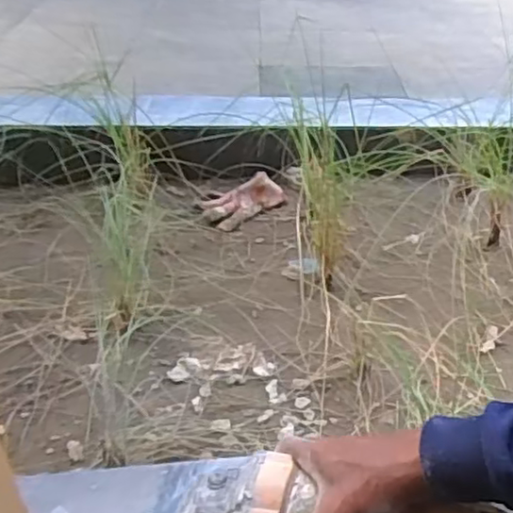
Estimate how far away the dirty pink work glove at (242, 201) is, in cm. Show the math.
Opposite edges: (206, 221), (279, 185)
Real span ≈ 15.2 cm
Apparent span = √((279 − 206)² + (221 − 185)²) = 81 px
Focal length ≈ 650 px
Depth = focal length × real span ÷ apparent span = 650 × 15.2 ÷ 81 = 122.0 cm
